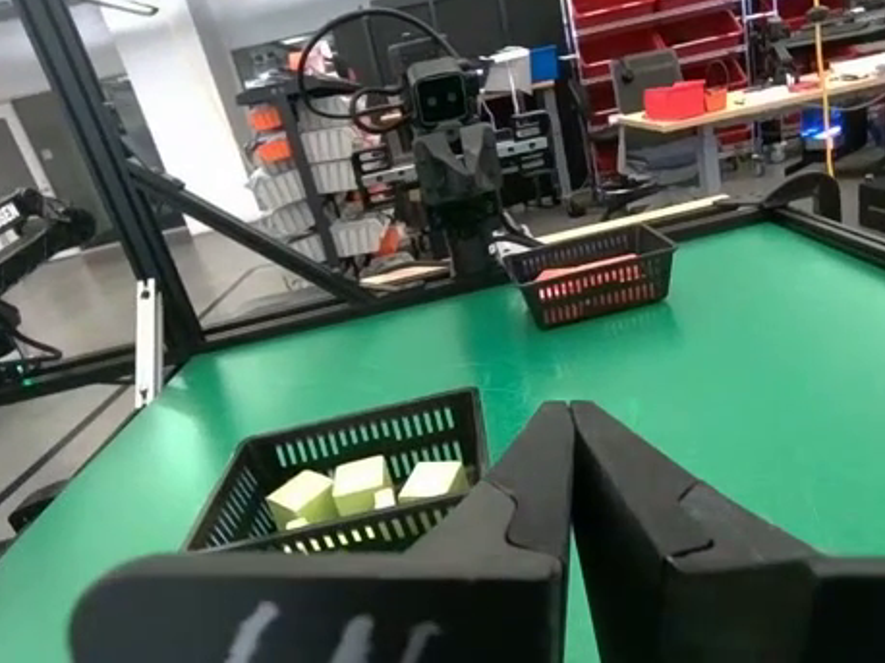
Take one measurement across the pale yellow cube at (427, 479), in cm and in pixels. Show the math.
Real size: about 3.2 cm
Edges: (405, 484), (464, 473)
Apparent size = sqrt((464 - 405)^2 + (484 - 473)^2) = 60 px
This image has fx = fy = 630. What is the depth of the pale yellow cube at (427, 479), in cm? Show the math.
Distance from the camera = focal length * real size / apparent size = 630 * 3.2 / 60 = 33.6 cm
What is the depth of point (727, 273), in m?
0.627
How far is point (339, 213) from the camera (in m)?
2.855
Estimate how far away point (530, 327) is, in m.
0.606
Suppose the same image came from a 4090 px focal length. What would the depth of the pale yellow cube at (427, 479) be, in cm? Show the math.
Distance from the camera = focal length * real size / apparent size = 4090 * 3.2 / 60 = 218.1 cm
